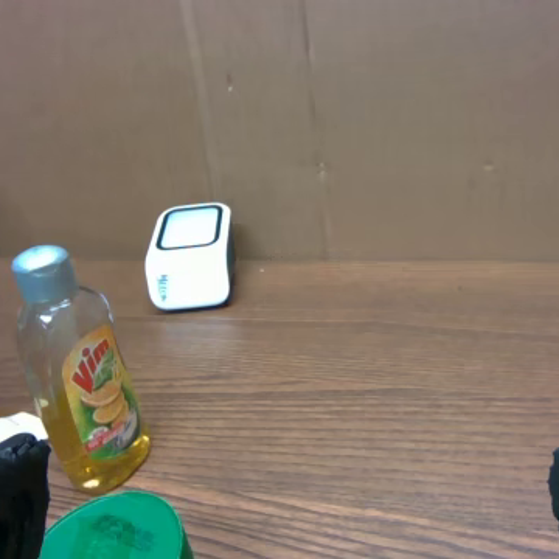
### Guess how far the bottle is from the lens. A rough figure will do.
about 30 cm

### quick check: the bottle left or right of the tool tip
left

